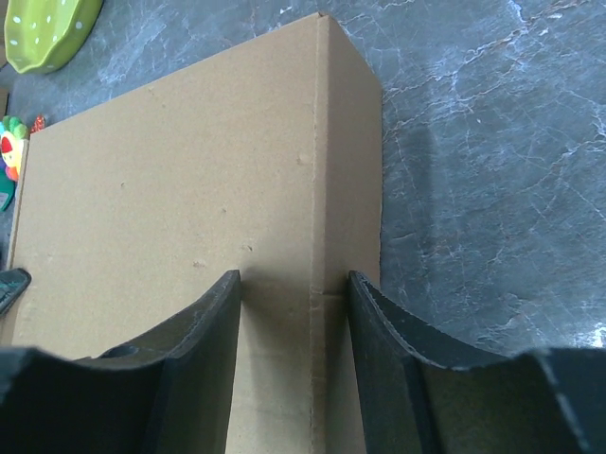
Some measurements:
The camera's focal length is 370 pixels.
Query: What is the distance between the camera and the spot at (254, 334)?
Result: It's about 138 mm away.
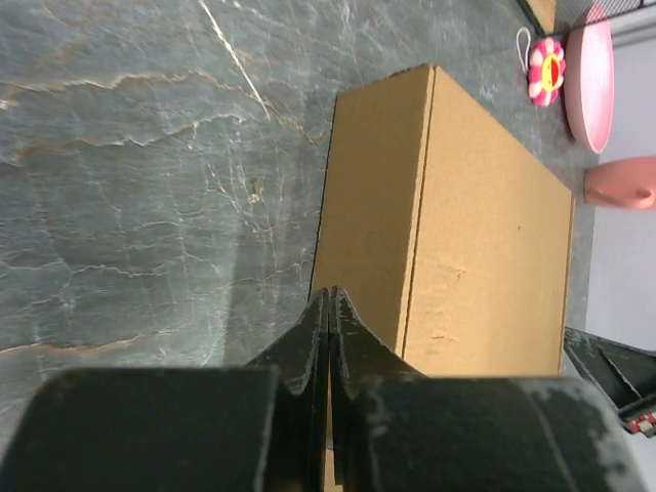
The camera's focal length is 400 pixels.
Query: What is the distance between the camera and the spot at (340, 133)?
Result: It's about 220 mm away.
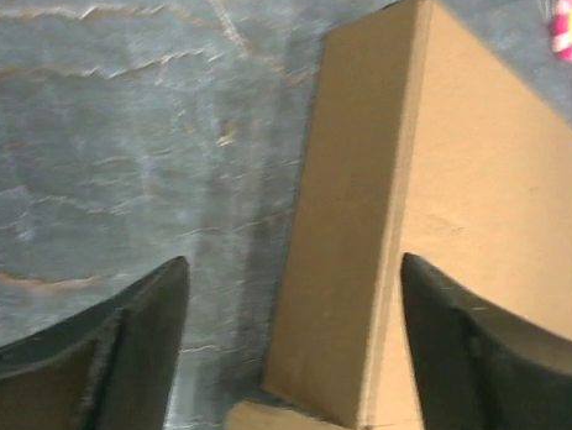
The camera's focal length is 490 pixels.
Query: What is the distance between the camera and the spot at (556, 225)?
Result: It's about 300 mm away.
